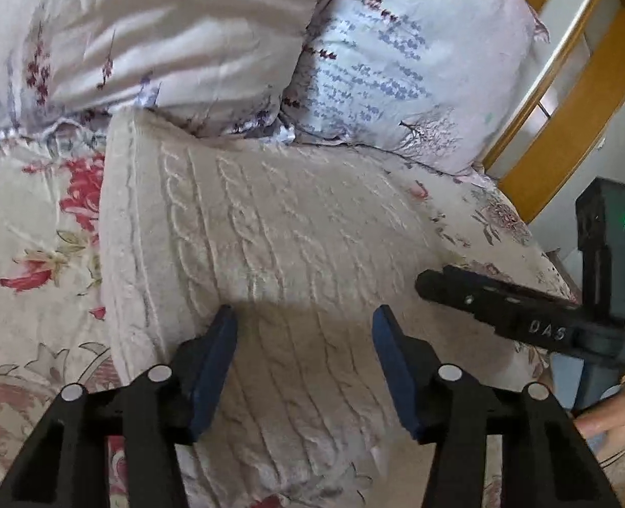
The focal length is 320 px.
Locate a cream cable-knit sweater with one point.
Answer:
[267, 230]

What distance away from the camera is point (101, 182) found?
0.179 m

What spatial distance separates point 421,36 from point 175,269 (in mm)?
362

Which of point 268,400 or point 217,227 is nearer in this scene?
point 268,400

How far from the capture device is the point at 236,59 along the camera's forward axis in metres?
0.214

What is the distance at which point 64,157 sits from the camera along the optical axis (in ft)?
0.572

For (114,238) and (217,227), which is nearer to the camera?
(114,238)

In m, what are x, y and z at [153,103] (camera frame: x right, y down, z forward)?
(-0.123, -0.115, 0.200)

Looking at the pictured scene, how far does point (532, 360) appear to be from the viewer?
0.269 m

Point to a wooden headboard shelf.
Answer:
(578,56)

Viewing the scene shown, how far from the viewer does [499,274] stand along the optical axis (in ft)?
1.157

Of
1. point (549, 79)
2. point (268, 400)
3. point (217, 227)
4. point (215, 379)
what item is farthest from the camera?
point (549, 79)

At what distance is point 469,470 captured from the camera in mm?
45

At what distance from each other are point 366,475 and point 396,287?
10.8 centimetres

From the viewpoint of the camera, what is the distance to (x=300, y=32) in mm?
256

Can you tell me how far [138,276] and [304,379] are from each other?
75mm

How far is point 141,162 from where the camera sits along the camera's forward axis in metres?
0.134

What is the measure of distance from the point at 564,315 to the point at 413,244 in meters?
0.112

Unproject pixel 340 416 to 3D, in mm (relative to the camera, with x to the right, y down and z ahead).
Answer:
(11, 66, 115)
